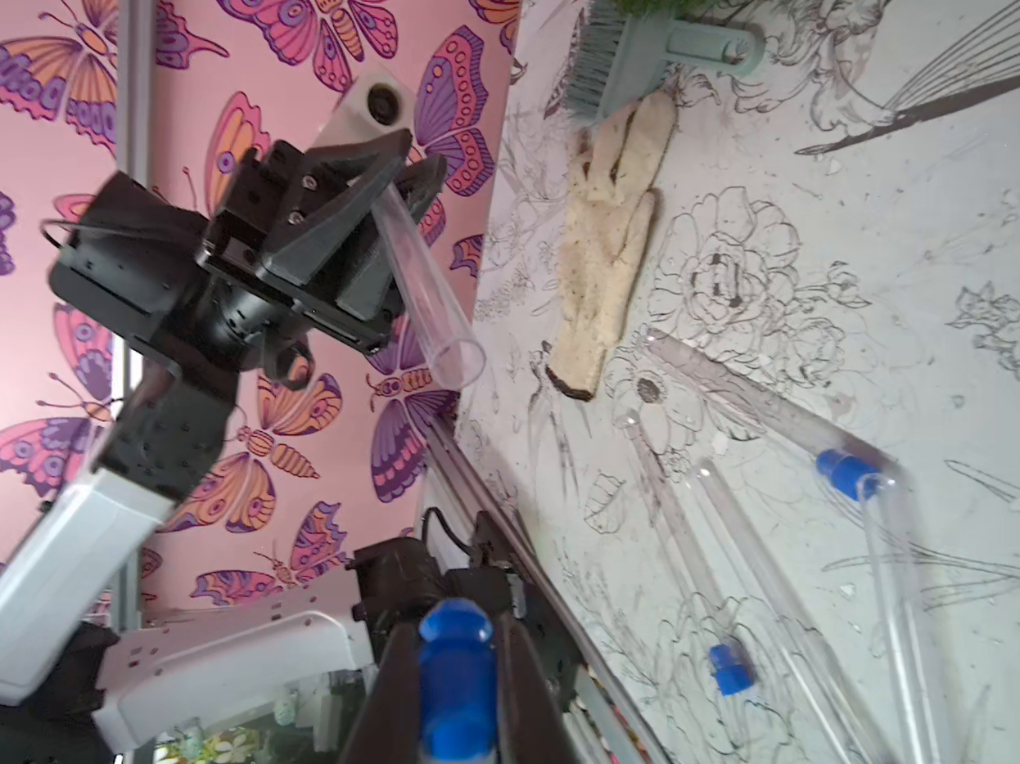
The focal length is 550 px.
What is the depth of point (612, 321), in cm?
39.6
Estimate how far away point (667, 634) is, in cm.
34.3
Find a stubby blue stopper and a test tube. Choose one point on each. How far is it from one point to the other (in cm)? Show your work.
Stubby blue stopper: pixel (456, 629), depth: about 8.9 cm
Test tube: pixel (685, 557), depth: about 33.1 cm
Offset across the image: about 15.7 cm
Depth offset = 33.1 - 8.9 = 24.2 cm
Straight-line distance = sqrt(offset across the image^2 + depth offset^2) = sqrt(15.7^2 + 24.2^2) = 28.8 cm
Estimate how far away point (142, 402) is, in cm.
31.6
